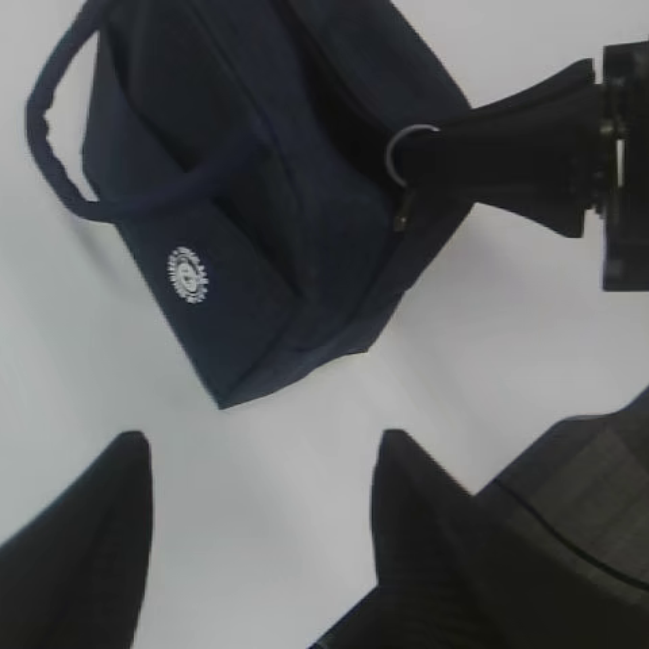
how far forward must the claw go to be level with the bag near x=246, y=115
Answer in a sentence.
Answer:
The forward offset of the bag near x=246, y=115 from the gripper's fingertips along the gripper's axis is 0.20 m.
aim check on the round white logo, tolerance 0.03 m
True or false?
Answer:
False.
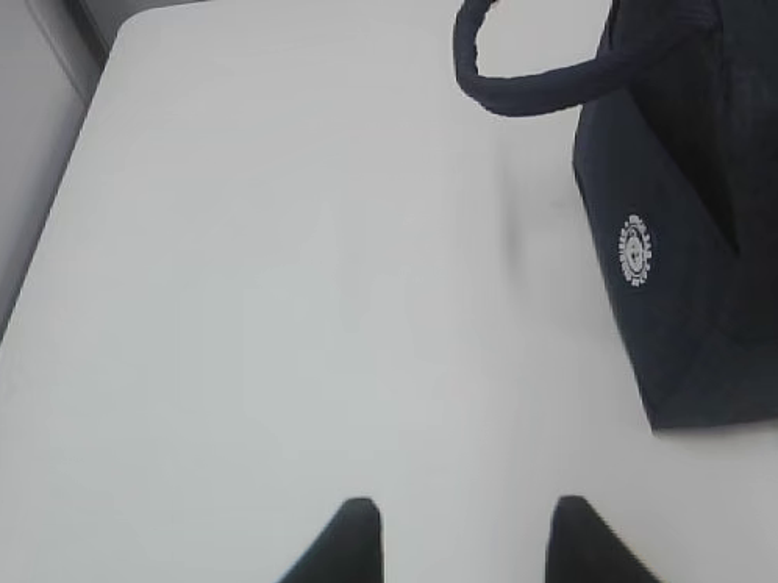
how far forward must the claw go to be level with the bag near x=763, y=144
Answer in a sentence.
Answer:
The forward offset of the bag near x=763, y=144 from the gripper's fingertips along the gripper's axis is 0.18 m.
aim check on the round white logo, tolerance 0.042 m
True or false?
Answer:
False.
